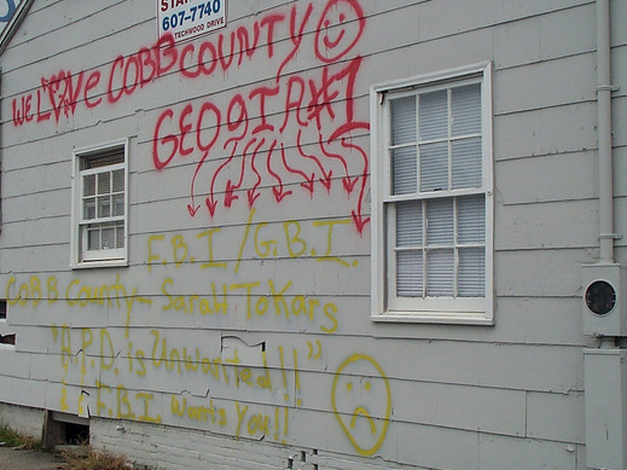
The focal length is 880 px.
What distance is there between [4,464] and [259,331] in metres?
3.42

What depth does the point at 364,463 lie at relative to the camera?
20.3 feet

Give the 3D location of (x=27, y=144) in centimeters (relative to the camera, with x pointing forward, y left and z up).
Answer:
(957, 318, 101)

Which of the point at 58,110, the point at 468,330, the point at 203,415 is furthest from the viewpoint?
the point at 58,110

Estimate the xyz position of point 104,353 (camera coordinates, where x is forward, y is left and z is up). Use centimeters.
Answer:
(843, 203, -115)

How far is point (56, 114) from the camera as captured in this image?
9.19m

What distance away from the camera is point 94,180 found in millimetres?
8797

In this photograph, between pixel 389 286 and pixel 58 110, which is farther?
pixel 58 110

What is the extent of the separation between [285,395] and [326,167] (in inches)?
70.4

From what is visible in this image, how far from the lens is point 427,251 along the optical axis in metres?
5.93

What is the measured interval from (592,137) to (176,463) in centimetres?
457

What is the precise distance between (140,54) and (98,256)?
6.71 ft

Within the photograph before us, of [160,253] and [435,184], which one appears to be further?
[160,253]

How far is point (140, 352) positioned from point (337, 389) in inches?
95.1

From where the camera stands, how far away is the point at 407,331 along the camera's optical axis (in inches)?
234

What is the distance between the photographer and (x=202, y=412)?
7427 millimetres

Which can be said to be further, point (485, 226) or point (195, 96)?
point (195, 96)

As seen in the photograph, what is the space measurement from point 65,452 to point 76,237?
86.3 inches

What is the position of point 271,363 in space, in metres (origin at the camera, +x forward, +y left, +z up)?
(6.88, 0.33, -1.01)

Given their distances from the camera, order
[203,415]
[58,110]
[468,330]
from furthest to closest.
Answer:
[58,110] > [203,415] > [468,330]

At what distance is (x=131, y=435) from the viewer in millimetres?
8144

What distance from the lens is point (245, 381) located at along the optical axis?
23.2 ft

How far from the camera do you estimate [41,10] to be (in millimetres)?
9431
